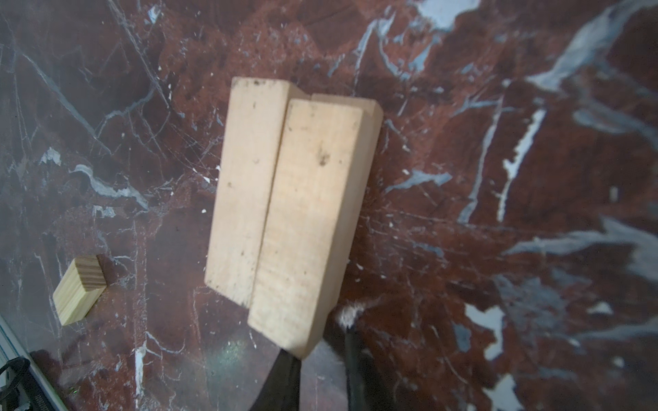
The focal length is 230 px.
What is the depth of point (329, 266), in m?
0.074
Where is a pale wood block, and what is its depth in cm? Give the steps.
Pixel: (330, 134)
Edges: (279, 346), (337, 104)
Apparent span = sqrt((337 - 279)**2 + (346 - 104)**2) = 249 px
Physical span ~ 7.5 cm
Distance from the camera = focal length * physical span / apparent span = 230 * 7.5 / 249 = 6.9 cm
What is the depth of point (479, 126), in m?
0.076
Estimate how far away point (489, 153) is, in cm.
7.5
